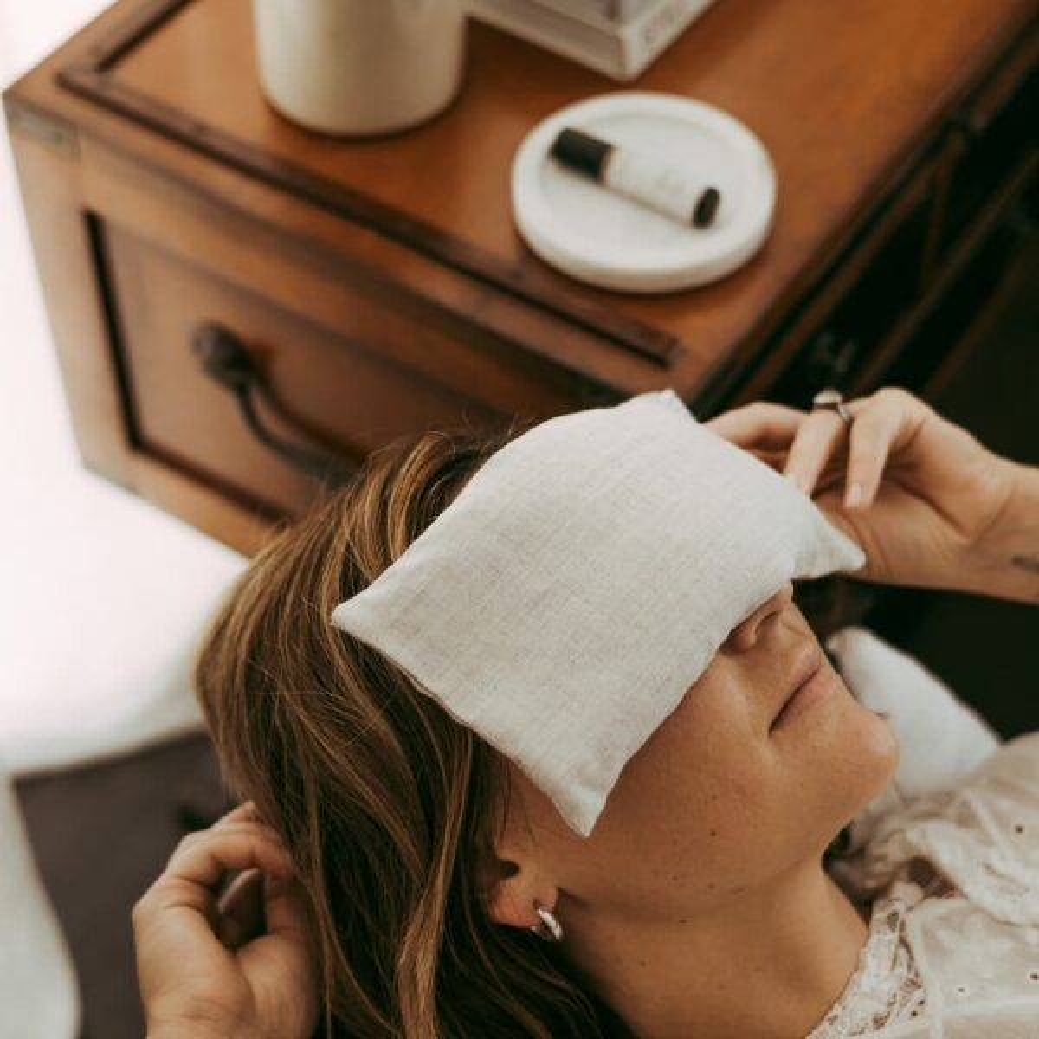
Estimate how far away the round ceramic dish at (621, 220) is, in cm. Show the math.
Opposite edges: (510, 192), (777, 192)
Real span: about 15.6 cm
Span in the image = 777 - 510 = 267 px
Focal length: about 1730 px
Distance = focal length * real span / span in the image = 1730 * 15.6 / 267 = 101.1 cm
